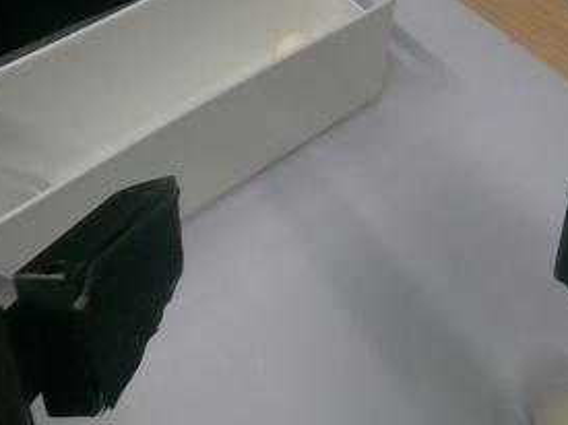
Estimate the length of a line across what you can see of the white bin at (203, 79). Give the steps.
True span ≈ 12.4 cm
Edges: (107, 19), (198, 206)
Apparent span = √((198 - 107)² + (206 - 19)²) = 208 px
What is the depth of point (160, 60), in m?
0.301
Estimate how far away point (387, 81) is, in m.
0.344
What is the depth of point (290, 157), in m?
0.316
